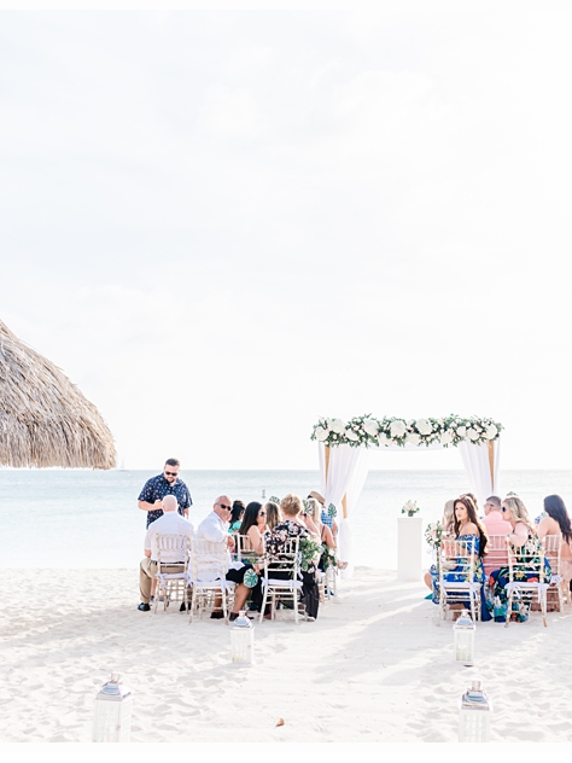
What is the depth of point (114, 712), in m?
3.879
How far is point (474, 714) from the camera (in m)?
3.826
